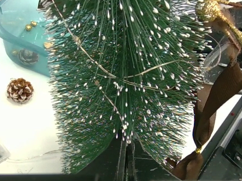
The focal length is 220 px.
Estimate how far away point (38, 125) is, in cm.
38.6
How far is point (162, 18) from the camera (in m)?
0.111
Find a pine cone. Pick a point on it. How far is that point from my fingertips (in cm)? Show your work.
Where the fingertips would meet: at (126, 137), depth: about 14.9 cm
Pine cone: at (20, 90), depth: about 37.7 cm
Ahead = object depth - fingertip depth = 37.7 - 14.9 = 22.8 cm
Right of the fingertips: about -18.2 cm
Down from the fingertips: about -5.1 cm
Straight-line distance = sqrt(ahead^2 + right^2 + down^2) = sqrt(22.8^2 + (-18.2)^2 + (-5.1)^2) = 29.6 cm
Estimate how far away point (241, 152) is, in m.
0.543
